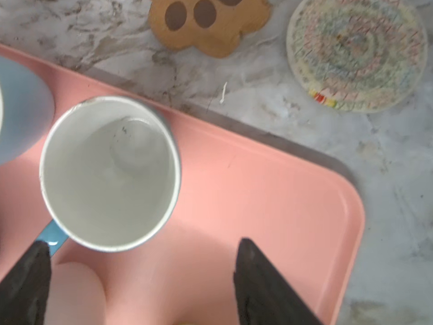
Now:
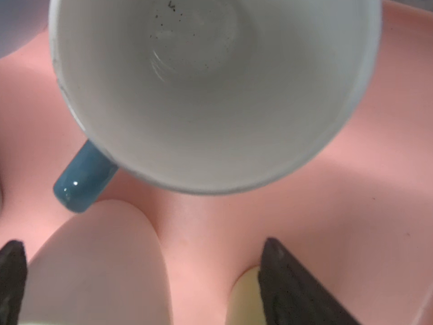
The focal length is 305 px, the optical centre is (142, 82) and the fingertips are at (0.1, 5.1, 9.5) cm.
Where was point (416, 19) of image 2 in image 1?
[274, 153]
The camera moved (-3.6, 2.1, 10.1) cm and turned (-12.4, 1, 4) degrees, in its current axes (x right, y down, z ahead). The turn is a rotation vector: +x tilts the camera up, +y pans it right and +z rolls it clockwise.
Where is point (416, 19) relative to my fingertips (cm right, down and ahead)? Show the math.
In image 1: (274, 153)
Lens distortion: small
Corrected for the turn = (274, 153) rotated by (12.4, -1, -4) degrees = (267, 77)
Shift in x = 267 - 416 = -149 px
Pixels from centre = 267 - 142 = 125 px
Depth = (focal length * move right - pixels from centre * move ahead) / shift = (305 * (-3.6) - 125 * 10.1) / (-149) = (-1098 - 1262.5) / (-149) = -2360.5 / (-149) = 15.8 cm
Right of the camera ≈ 14.2 cm
Down from the camera ≈ -3.0 cm
From the fingertips = (right, down, depth) - fingertips = (14.2, -3.0, 15.8) - (0.1, 5.1, 9.5) = (14.1, -8.1, 6.3) cm
Would the fingertips close on that exact spot? no
